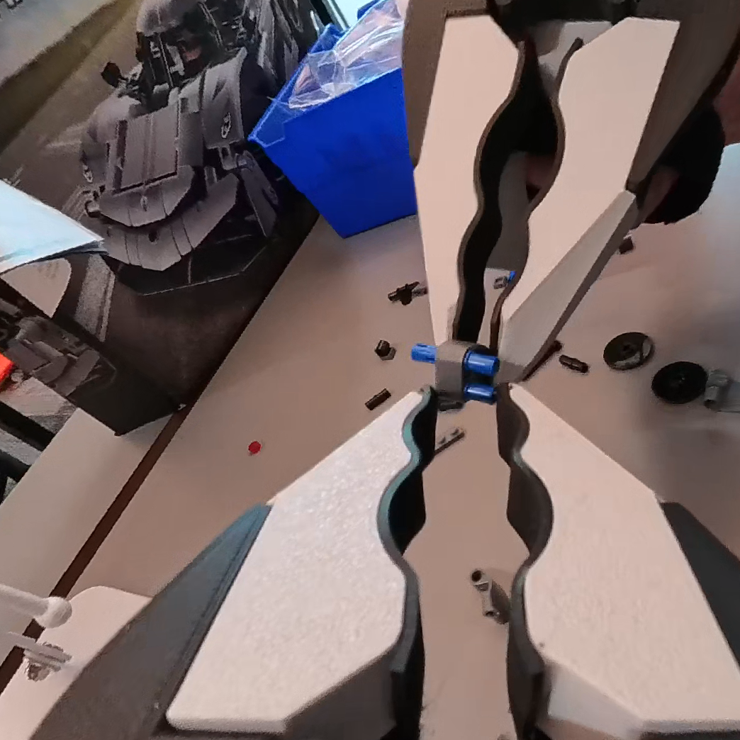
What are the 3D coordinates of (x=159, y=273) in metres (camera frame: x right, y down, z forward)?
(-0.147, -0.065, 0.474)

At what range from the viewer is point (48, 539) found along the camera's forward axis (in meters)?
0.454

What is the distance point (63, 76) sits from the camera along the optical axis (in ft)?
1.435

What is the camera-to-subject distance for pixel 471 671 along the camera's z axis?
206 millimetres

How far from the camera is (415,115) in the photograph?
17.7 cm

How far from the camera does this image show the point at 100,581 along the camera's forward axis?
382mm

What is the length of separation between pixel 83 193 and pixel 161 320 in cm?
9.2

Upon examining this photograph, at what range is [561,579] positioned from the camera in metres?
0.073

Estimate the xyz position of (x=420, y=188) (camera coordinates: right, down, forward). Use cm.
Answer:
(1.7, -5.0, 17.2)

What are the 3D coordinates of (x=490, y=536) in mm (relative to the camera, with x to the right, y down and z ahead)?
(56, 76, 243)

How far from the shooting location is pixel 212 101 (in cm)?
51.7

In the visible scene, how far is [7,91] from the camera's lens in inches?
16.24

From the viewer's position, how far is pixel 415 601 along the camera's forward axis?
74 millimetres
